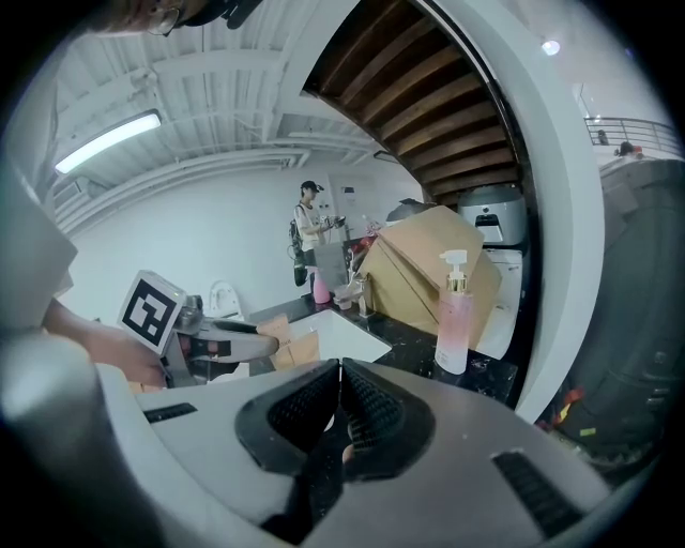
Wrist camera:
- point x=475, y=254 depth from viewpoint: 0.46 metres
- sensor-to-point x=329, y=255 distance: 1.17 metres
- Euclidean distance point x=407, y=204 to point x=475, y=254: 1.15 metres
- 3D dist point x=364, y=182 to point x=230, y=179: 2.54 metres
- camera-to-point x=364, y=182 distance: 3.14 metres
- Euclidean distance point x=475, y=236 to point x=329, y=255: 0.90 metres
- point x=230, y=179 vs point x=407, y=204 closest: point x=407, y=204
